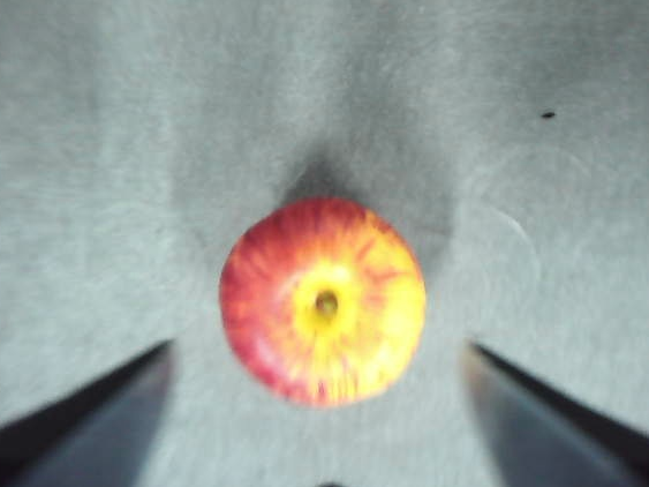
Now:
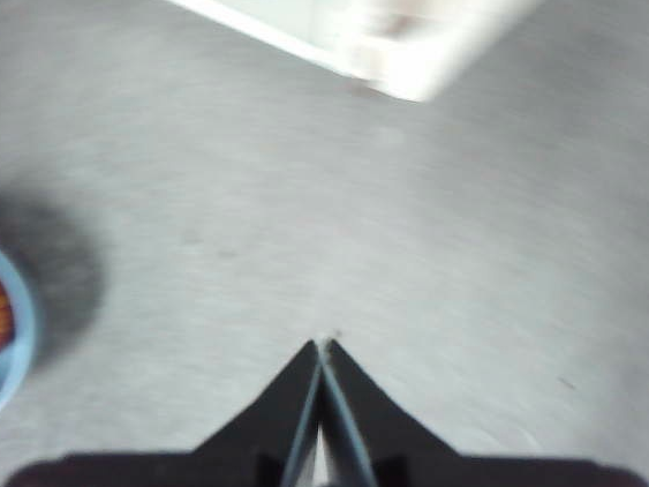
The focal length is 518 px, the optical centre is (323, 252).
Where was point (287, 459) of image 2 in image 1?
on the gripper
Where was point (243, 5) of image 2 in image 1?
out of view
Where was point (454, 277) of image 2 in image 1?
[296, 8]
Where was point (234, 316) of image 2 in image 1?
[2, 176]
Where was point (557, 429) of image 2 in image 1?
[535, 202]
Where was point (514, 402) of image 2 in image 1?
[452, 179]
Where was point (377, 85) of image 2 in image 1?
out of view
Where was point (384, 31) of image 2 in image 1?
out of view
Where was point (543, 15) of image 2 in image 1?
out of view
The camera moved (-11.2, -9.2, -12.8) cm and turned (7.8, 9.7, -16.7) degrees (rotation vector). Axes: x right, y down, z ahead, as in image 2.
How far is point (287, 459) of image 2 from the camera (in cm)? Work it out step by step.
In image 1: it moves with the camera, so can't triangulate
Estimated depth ≈ 7.8 cm
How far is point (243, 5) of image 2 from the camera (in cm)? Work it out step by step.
In image 1: out of view, so can't triangulate
Estimated depth ≈ 29.2 cm
